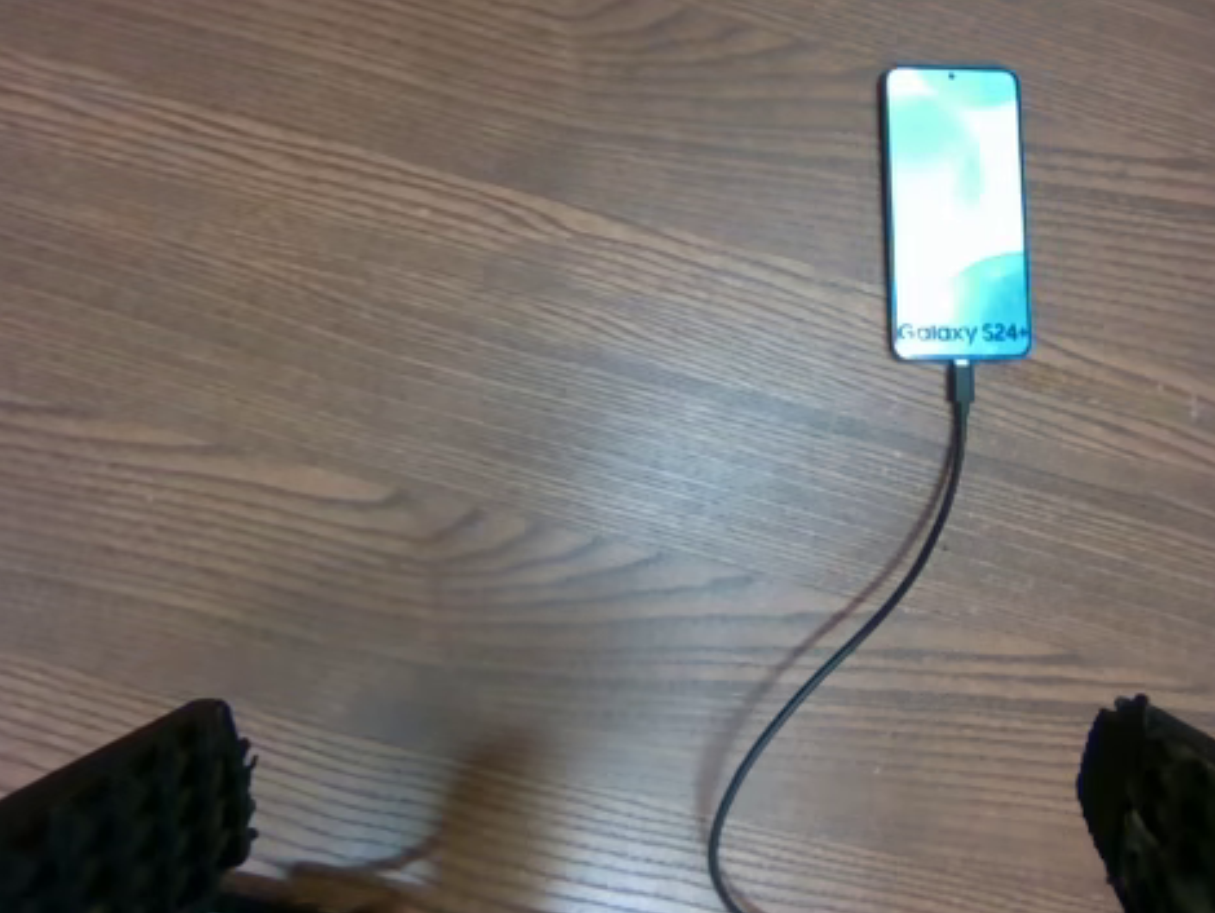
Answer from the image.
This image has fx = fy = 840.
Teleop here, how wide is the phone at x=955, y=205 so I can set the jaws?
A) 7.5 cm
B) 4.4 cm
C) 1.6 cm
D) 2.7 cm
A
